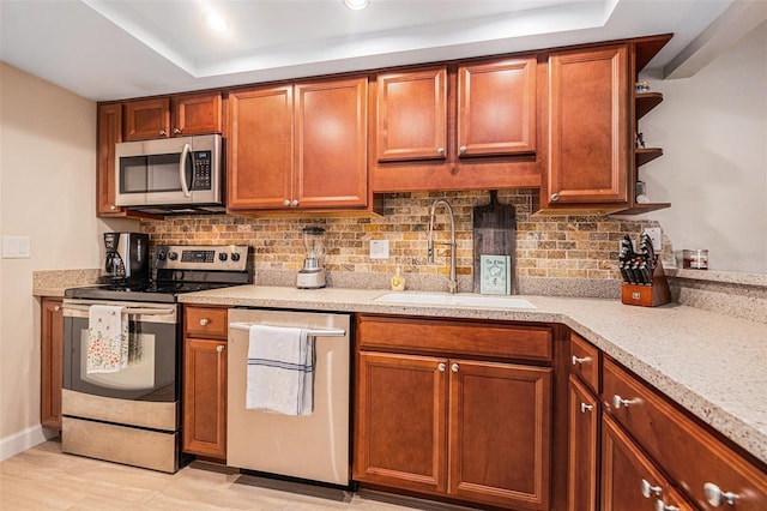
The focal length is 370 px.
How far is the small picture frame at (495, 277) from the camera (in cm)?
218.6
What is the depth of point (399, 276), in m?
2.285
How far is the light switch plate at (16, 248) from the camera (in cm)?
214.7
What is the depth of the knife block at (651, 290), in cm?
171.7
